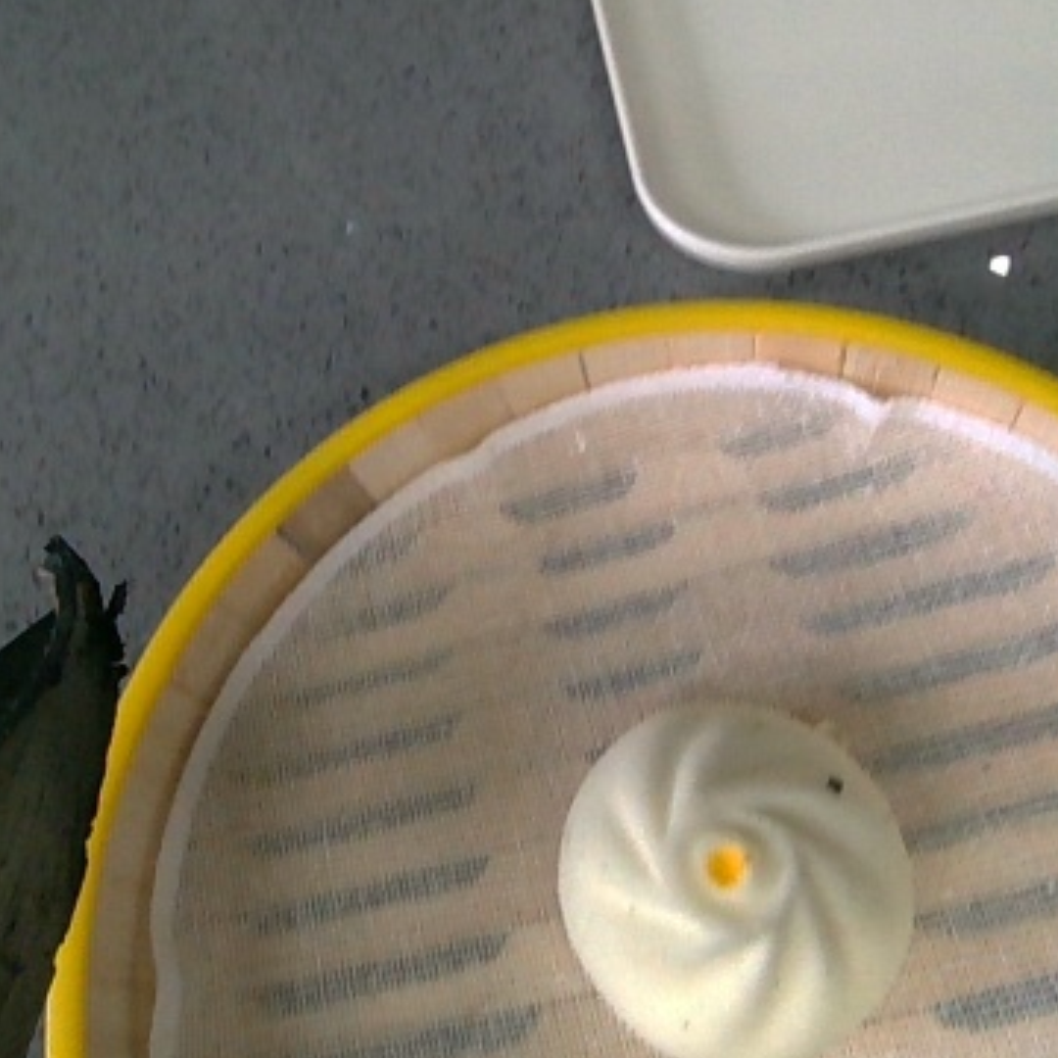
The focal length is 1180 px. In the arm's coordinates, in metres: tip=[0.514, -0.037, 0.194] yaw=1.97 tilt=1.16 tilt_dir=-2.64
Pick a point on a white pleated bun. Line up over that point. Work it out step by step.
White pleated bun: pixel (739, 883)
Where the gripper would land: (679, 896)
Offset right in the image ≈ 0.009 m
Offset up in the image ≈ 0.001 m
Image right, in the arm's axes = (cos(yaw), sin(yaw)) = (cos(1.97), sin(1.97)) = (-0.389, 0.921)
Image up, in the arm's axes = (-sin(yaw), cos(yaw)) = (-0.921, -0.389)
Move = offset right × image right + offset up × image up = 0.009 × (-0.389, 0.921) + 0.001 × (-0.921, -0.389) = (-0.004, 0.008) m
Goal = tip + move = (0.514, -0.037) + (-0.004, 0.008) = (0.510, -0.029) m
Length of the move = √((-0.004)² + 0.008²) = 0.009 m
Lined up already (within 0.02 m)? 0.009 < 0.02, so yes
